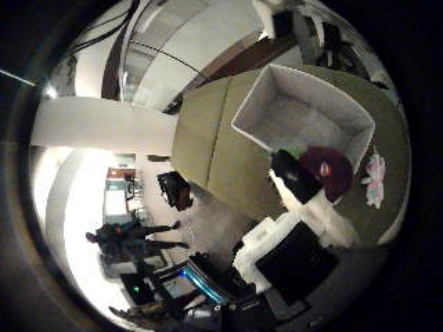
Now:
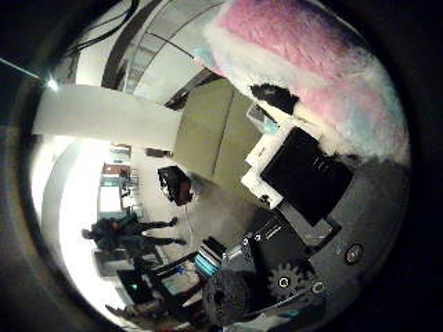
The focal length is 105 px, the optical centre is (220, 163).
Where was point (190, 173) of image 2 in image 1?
[188, 180]
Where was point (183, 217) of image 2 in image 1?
[185, 221]
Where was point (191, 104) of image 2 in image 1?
[186, 110]
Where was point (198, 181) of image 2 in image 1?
[198, 187]
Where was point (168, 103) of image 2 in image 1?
[169, 105]
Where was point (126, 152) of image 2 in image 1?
[131, 156]
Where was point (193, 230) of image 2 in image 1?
[195, 234]
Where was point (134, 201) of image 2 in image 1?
[140, 204]
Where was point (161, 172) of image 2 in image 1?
[160, 179]
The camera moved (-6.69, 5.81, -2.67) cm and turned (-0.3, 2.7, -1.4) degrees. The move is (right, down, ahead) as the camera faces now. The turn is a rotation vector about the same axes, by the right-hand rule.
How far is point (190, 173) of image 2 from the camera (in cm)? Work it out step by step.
Match in image 1: (188, 180)
Lens distortion: small
Corrected for the turn = (188, 180) rotated by (0.3, -2.7, 1.4) degrees = (182, 179)
Parallax in x = 182 - 190 = -8 px, too small to triangulate
Depth by eye ≈ 151.0 cm
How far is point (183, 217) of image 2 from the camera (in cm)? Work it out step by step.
Match in image 1: (185, 221)
Lens distortion: too large to triangulate
Depth by eye ≈ 155.9 cm
